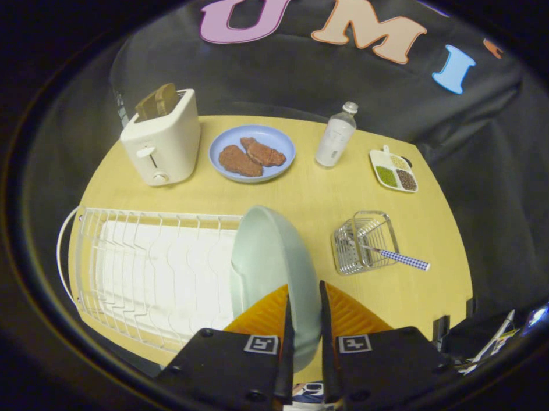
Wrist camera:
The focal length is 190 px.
1. Point to a toaster, then give the depth in mm.
<162, 140>, 275 mm
2. Where in the image can you see any basket?
<365, 242>
3. What is the Euclidean distance between the whole table seen at <306, 193> and the spot at pixel <369, 93> in mm? A rough figure will do. Number only.
522
